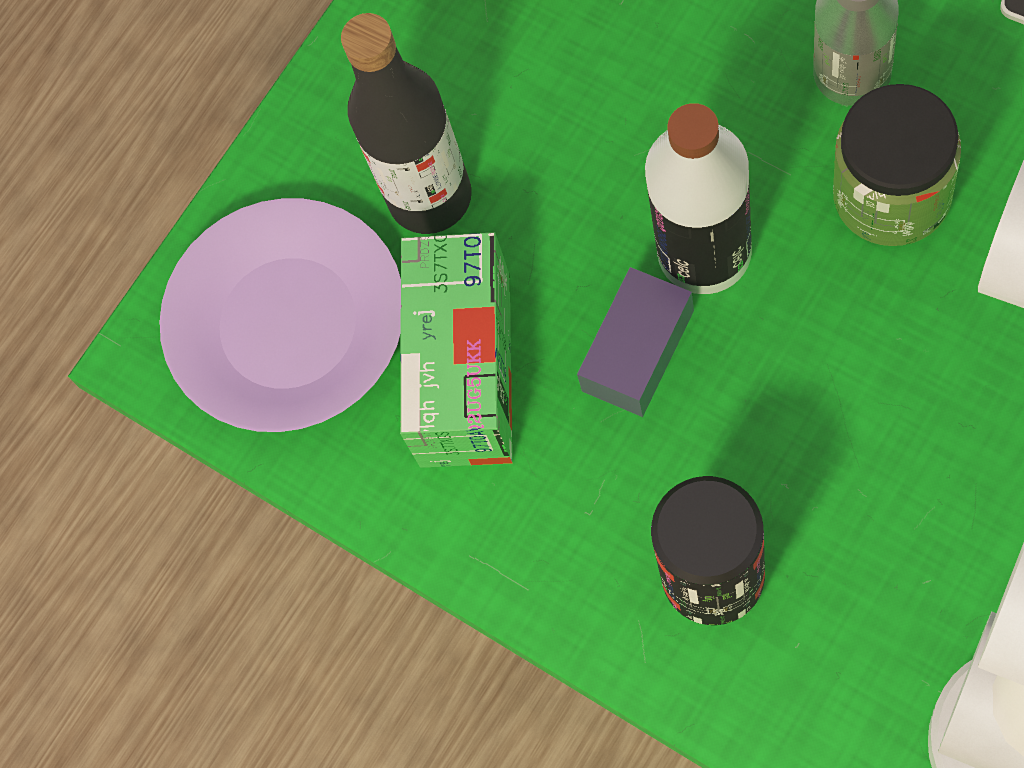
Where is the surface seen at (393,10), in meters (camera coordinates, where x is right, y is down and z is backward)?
(-0.085, -0.269, -1.482)

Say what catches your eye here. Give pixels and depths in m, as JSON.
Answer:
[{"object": "box", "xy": [455, 350], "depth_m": 1.308}, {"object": "can", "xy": [709, 549], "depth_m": 1.201}]

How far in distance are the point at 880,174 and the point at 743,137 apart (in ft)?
0.484

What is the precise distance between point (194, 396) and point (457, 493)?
7.46 inches

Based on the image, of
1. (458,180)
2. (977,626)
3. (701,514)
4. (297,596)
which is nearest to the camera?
(701,514)

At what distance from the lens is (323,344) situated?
140.1 cm

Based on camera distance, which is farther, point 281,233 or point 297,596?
point 297,596

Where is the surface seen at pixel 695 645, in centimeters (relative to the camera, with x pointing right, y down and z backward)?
(11.7, 16.6, -130.7)

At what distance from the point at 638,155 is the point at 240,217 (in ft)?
0.913

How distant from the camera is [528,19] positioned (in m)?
1.466

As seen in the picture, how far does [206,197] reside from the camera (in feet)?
4.764

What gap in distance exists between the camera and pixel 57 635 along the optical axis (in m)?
2.093

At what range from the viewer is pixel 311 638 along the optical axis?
6.756 ft

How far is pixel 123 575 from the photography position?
82.88 inches

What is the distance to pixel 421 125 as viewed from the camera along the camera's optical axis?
1.286 metres

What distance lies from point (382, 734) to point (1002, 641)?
1.190m

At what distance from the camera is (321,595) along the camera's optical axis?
207.2cm

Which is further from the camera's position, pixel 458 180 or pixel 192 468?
pixel 192 468
